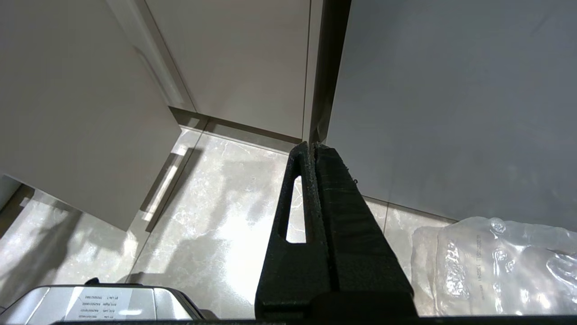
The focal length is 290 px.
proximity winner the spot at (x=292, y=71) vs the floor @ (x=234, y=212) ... spot at (x=292, y=71)
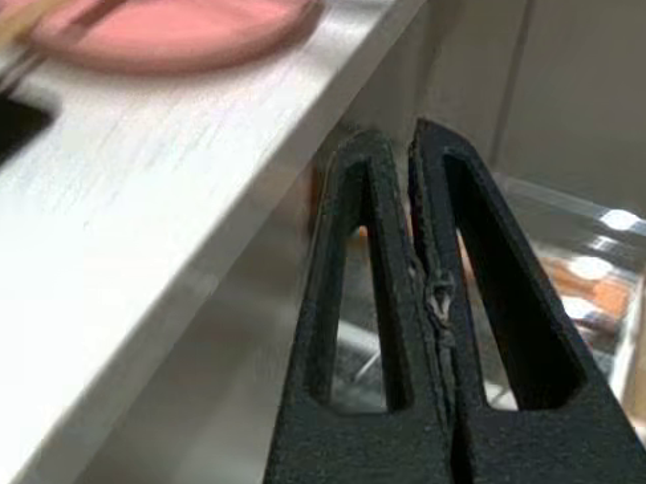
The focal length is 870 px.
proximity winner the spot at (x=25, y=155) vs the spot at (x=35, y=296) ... spot at (x=35, y=296)
